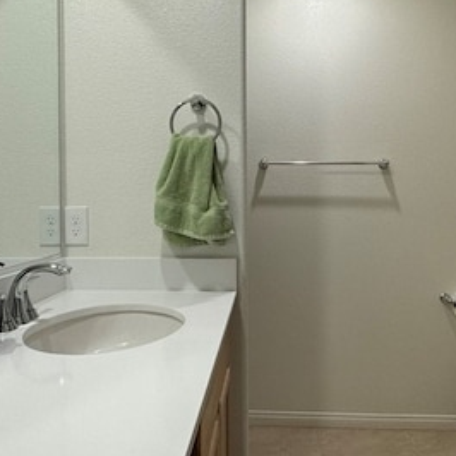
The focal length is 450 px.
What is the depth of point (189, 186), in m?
1.422
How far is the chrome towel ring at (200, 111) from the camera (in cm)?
147.6
